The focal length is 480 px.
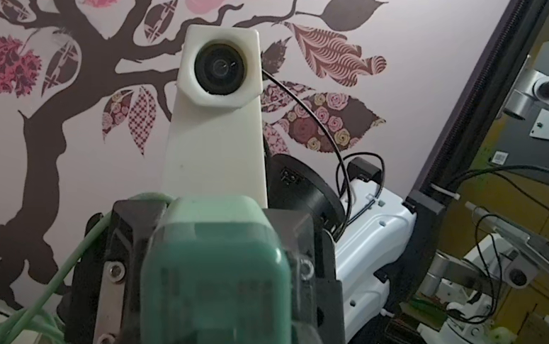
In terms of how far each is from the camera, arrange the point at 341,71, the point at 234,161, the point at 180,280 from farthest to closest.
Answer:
the point at 341,71
the point at 234,161
the point at 180,280

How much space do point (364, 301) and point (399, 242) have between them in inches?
2.13

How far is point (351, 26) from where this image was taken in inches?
27.10

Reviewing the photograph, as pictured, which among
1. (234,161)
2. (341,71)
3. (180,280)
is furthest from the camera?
(341,71)

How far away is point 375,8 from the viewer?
0.689 meters

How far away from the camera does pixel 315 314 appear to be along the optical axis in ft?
0.607

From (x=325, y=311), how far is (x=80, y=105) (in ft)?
1.829

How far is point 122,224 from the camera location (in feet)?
0.504

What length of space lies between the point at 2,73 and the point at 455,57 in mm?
658

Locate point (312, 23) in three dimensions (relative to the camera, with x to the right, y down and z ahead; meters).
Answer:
(0.054, -0.204, 0.677)

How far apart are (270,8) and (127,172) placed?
304mm

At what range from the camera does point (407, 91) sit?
72.8cm

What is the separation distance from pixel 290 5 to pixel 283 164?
43.5cm

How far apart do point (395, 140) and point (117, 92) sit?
416 millimetres

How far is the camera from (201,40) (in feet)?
0.614

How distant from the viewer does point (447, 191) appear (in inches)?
28.64

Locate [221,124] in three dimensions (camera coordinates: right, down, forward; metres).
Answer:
(-0.023, -0.019, 0.197)

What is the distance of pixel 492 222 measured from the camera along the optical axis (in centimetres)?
83.4

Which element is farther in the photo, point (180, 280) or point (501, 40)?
point (501, 40)

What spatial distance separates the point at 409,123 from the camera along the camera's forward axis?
74.1cm

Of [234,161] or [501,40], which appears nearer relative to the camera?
[234,161]

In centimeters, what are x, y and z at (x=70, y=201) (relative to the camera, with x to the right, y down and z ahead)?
(-30.0, 3.8, 67.6)
